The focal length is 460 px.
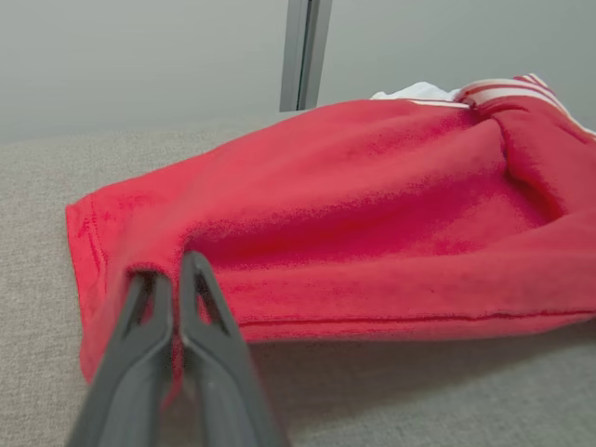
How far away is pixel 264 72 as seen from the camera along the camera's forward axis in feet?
2.241

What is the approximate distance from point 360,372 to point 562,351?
8.6 cm

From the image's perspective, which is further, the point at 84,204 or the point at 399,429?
the point at 84,204

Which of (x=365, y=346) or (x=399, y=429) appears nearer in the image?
(x=399, y=429)

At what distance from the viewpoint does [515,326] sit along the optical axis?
0.189m

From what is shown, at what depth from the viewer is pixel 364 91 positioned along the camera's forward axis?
76.9 cm

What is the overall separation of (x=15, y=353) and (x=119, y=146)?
21.5 centimetres

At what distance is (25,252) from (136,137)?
0.557ft

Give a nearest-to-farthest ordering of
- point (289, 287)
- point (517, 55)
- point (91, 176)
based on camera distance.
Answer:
point (289, 287), point (91, 176), point (517, 55)

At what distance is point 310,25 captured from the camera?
26.71 inches

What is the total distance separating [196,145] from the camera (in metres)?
0.352

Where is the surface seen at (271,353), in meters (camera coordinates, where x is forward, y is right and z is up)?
(0.192, -0.011, -0.055)

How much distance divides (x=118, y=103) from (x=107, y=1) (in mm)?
137

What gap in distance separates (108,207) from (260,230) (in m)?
0.102

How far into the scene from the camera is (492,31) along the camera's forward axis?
77.7cm

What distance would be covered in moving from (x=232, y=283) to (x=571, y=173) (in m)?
0.209

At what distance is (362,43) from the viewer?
722mm

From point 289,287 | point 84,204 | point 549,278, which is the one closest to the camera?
point 289,287

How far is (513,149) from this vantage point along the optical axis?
0.292m

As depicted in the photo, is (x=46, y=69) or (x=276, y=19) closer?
(x=46, y=69)

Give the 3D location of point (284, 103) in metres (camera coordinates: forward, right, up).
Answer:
(0.724, -0.022, 0.186)

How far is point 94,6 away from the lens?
543 millimetres

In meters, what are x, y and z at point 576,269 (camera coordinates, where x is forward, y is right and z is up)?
(0.203, 0.106, -0.018)
